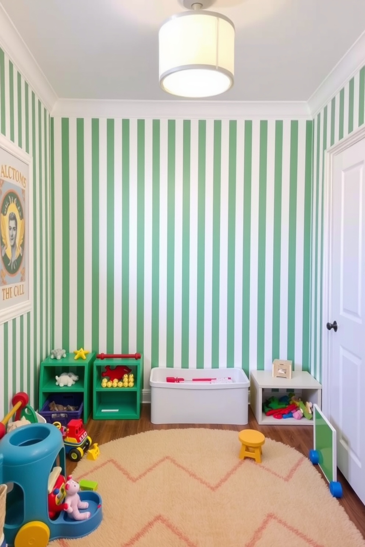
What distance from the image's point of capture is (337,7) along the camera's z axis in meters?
1.89

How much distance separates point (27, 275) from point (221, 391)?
167cm

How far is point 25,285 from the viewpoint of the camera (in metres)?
2.54

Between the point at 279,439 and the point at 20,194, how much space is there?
2.48 metres

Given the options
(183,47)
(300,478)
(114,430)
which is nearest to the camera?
(183,47)

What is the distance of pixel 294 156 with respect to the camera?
3154 millimetres

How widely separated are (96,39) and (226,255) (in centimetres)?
182

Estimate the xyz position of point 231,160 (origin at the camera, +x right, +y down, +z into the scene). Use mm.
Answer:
(422, -968, 3156)

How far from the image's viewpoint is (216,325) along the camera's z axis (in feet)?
10.5

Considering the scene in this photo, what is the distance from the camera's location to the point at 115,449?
2.46 m

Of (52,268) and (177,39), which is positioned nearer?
(177,39)

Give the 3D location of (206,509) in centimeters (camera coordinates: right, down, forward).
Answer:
(13, 122, 190)

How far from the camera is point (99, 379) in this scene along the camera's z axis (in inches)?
123

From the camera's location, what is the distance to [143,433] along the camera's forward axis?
2689 millimetres

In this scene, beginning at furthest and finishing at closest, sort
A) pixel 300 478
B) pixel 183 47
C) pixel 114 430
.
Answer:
pixel 114 430 > pixel 300 478 > pixel 183 47

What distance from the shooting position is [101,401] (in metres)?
3.18

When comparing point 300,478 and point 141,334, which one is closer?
point 300,478

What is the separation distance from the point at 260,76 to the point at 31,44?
152 cm

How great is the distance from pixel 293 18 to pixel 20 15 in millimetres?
1465

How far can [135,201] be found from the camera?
3148mm

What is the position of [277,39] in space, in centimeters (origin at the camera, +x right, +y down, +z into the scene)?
(56, -138, 217)

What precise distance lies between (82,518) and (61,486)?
0.57 feet

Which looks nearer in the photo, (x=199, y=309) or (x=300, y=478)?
(x=300, y=478)
